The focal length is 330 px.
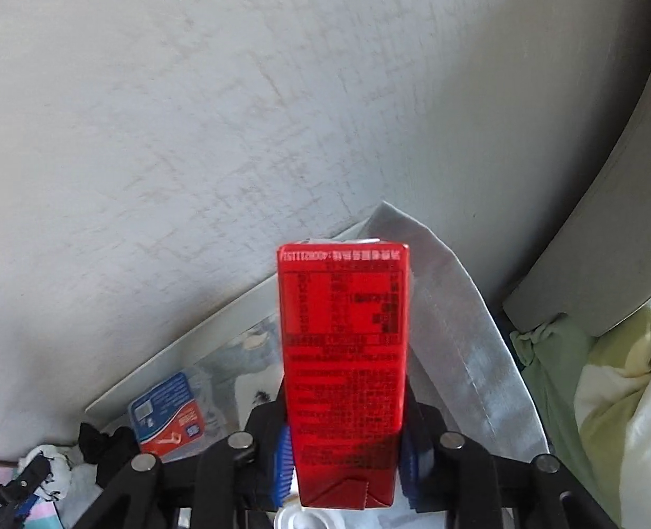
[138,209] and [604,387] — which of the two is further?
[604,387]

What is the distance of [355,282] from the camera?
0.246ft

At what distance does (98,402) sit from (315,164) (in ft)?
0.746

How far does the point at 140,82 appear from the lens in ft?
0.201

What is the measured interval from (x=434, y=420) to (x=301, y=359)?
4.1 centimetres

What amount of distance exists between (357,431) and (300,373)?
0.022 m

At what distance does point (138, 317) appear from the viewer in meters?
0.139

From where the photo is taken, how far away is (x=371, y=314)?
75mm

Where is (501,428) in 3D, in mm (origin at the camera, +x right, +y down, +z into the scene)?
(70, 65, 105)

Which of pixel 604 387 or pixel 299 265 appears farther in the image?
pixel 604 387

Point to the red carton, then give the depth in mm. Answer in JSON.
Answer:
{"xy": [345, 373], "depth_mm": 77}

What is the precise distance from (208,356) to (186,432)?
0.051 m

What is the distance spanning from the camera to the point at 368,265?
7.4 centimetres

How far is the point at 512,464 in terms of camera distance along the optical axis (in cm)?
5.9

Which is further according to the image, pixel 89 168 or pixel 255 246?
pixel 255 246

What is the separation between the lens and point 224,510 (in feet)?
0.155

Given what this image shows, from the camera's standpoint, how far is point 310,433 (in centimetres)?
7.9

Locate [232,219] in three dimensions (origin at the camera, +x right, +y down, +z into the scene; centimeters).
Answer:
(-3.4, -1.7, 11.6)
